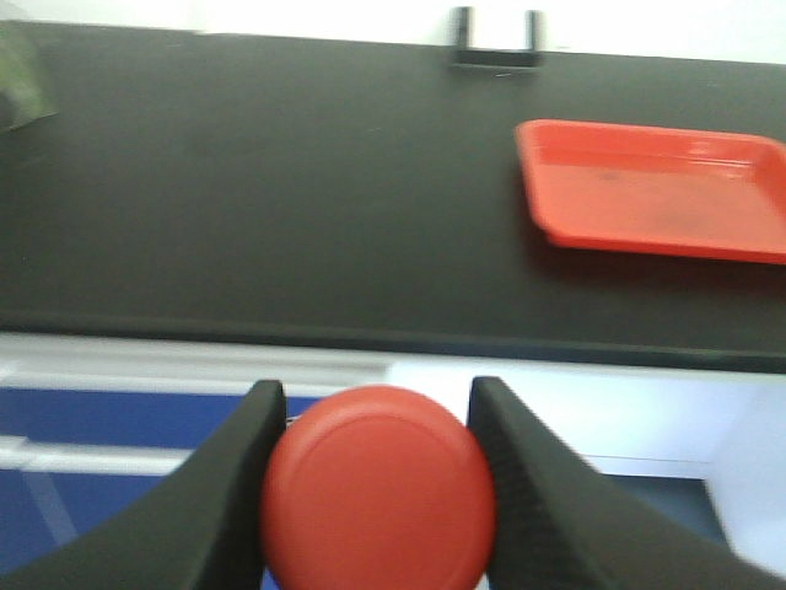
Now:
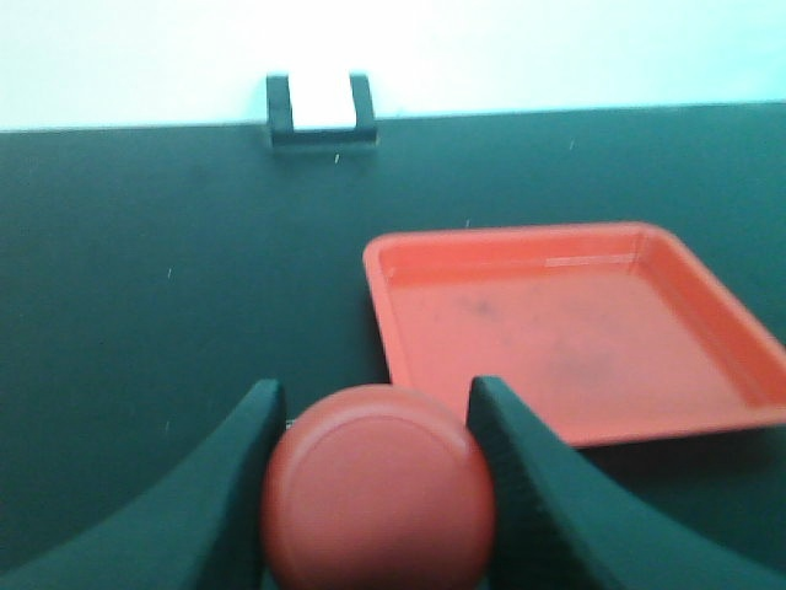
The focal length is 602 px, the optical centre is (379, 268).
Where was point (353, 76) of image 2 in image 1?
[530, 12]
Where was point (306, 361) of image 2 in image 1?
[469, 189]
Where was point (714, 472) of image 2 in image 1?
[773, 292]
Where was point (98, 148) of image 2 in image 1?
[325, 51]
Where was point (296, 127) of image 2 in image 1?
[478, 47]
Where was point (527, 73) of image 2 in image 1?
[689, 21]
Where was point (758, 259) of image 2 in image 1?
out of view
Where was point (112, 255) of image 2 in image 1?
[337, 115]
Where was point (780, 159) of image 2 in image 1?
out of view
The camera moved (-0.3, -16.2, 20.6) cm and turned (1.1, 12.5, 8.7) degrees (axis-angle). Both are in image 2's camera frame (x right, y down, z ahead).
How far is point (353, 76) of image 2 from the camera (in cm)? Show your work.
In image 1: (530, 12)
Lens distortion: small
Without the rotation = (530, 12) rotated by (-1.1, -12.5, -8.7) degrees = (358, 22)
Disparity in y = 22 - 76 = -54 px
Pixels from centre = 22 - 268 = -246 px
Depth = (focal length · move down - pixels from centre · move ahead) / disparity = (602 · (-16.2) - (-246) · 20.6) / (-54) = (-9752.4 - (-5067.6)) / (-54) = -4684.8 / (-54) = 86.8 cm
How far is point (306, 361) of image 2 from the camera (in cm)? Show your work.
In image 1: (469, 189)
Lens distortion: small
Without the rotation = (469, 189) rotated by (-1.1, -12.5, -8.7) degrees = (325, 199)
Disparity in y = 199 - 361 = -162 px
Pixels from centre = 199 - 268 = -69 px
Depth = (focal length · move down - pixels from centre · move ahead) / disparity = (602 · (-16.2) - (-69) · 20.6) / (-162) = (-9752.4 - (-1421.4)) / (-162) = -8331 / (-162) = 51.4 cm
